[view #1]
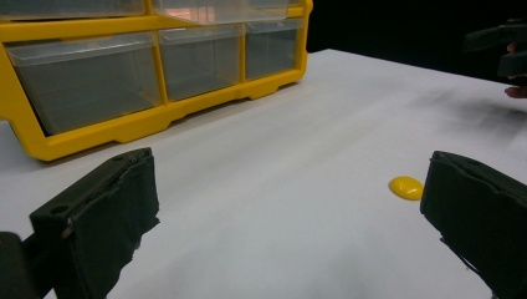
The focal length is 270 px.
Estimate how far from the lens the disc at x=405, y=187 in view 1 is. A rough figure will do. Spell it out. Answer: twenty-three centimetres
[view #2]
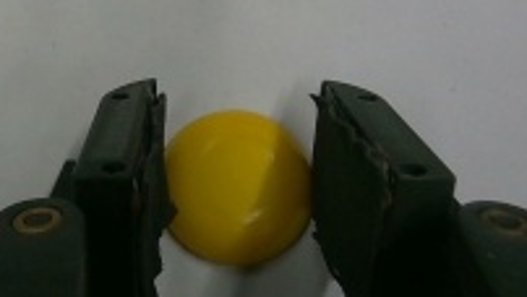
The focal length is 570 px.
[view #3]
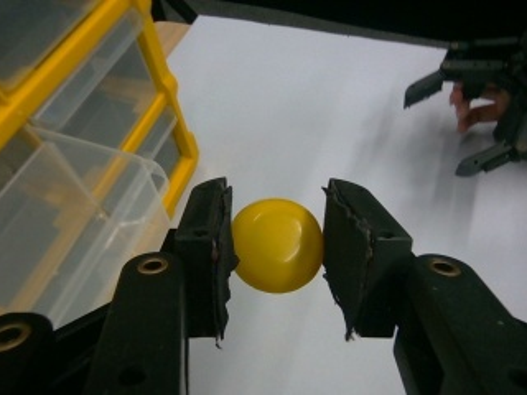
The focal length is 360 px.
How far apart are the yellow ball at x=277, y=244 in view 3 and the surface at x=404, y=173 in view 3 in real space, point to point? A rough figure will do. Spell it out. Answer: thirty-five centimetres
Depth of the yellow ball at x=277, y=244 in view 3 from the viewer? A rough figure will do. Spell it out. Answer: nine centimetres
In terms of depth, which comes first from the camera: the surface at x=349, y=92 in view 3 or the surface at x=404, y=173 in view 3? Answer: the surface at x=404, y=173 in view 3
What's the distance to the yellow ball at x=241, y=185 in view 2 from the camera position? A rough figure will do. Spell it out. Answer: ten centimetres
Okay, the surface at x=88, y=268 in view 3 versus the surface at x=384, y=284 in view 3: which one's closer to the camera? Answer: the surface at x=384, y=284 in view 3
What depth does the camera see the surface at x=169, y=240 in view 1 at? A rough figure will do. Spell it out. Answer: nineteen centimetres
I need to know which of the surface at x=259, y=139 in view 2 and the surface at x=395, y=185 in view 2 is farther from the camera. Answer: the surface at x=259, y=139 in view 2
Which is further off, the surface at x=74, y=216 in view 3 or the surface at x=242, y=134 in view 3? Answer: the surface at x=242, y=134 in view 3
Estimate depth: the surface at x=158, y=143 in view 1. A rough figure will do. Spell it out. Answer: twenty-nine centimetres
